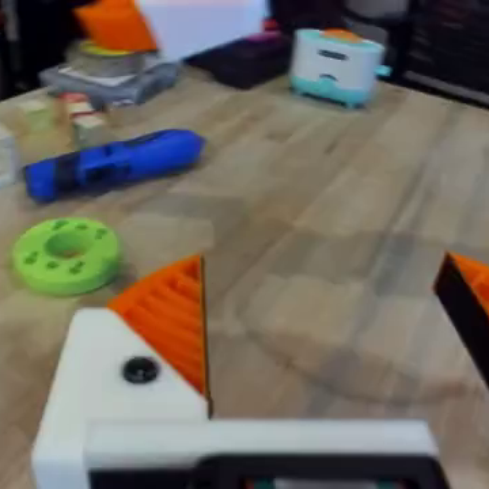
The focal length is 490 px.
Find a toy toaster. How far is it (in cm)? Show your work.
Position in the image: (337, 67)
Endpoints: (292, 53), (377, 77)
Size in pixels = √((377 - 292)² + (77 - 53)²) = 88 px
True size ≈ 13.6 cm
Distance from the camera = focal length × true size / size in pixels = 490 × 13.6 / 88 = 75.7 cm
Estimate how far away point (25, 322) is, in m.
0.373
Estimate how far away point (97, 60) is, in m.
0.687
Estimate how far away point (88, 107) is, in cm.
62.5
